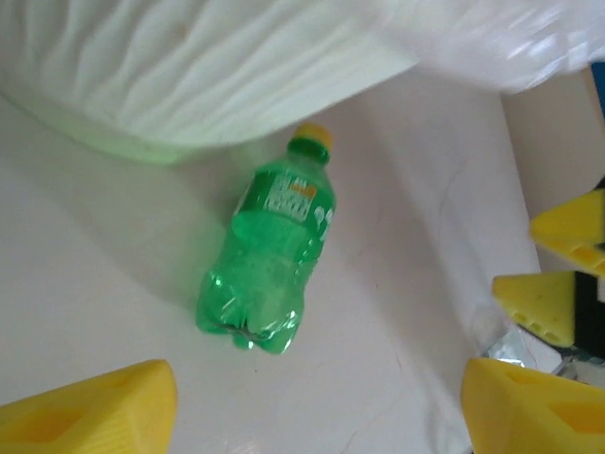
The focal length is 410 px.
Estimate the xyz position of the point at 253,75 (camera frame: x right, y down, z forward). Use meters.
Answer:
(-0.017, -0.054, 0.146)

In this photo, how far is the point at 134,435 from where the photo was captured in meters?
0.076

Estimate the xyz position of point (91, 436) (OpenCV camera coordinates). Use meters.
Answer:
(-0.033, 0.032, 0.062)

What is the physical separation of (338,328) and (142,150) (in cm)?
19.7

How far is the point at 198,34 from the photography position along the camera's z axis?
12.7 centimetres

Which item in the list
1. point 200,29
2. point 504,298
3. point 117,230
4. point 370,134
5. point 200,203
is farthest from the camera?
point 370,134

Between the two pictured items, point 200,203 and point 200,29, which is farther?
point 200,203

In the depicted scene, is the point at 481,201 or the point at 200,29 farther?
the point at 481,201

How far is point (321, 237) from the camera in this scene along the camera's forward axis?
0.253 m

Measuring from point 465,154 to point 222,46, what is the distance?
0.491m

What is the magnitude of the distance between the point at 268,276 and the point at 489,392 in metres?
0.161

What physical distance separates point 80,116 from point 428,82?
0.449 metres

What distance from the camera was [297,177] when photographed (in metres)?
0.252

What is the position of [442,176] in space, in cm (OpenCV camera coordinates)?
(17.2, -6.1, 49.3)

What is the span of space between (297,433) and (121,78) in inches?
9.56

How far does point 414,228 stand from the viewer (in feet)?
1.406

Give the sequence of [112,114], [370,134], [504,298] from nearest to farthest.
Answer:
1. [112,114]
2. [504,298]
3. [370,134]

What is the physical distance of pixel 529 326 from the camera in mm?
289

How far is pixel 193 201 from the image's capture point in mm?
261

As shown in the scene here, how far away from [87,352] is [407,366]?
27.4cm

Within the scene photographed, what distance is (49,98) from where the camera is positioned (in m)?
0.185

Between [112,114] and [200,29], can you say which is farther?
[112,114]

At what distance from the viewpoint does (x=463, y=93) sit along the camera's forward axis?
1.933 ft
